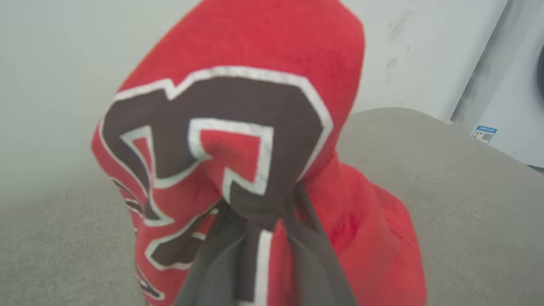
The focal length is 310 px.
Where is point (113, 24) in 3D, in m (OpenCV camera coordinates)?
(-0.211, -0.171, 0.421)

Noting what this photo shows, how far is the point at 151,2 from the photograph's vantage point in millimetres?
432

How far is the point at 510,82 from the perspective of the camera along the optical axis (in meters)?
1.01

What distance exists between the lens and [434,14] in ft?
2.58

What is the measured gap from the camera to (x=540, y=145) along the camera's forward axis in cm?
112.9

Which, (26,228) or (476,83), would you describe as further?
(476,83)

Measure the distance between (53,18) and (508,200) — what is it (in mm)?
624

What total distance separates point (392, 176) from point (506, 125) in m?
0.98

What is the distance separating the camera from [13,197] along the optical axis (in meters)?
0.46

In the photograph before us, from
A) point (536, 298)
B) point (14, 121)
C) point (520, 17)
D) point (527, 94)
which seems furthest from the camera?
point (527, 94)

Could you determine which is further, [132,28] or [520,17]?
[520,17]

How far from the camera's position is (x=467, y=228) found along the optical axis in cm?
34.1

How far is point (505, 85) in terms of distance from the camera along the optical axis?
1014 mm

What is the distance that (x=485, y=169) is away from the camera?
0.46 m

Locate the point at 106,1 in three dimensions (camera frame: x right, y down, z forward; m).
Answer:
(-0.213, -0.194, 0.404)

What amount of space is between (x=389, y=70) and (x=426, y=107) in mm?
300

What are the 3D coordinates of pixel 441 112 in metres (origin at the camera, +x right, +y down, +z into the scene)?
(0.598, -0.143, 1.086)

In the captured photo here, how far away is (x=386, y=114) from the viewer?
58.5 cm

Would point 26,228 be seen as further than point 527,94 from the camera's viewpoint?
No

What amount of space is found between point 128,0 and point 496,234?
0.54 metres

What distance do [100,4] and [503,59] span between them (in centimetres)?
114.0

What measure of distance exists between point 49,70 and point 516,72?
124.3cm

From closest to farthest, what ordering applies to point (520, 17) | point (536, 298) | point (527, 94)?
1. point (536, 298)
2. point (520, 17)
3. point (527, 94)
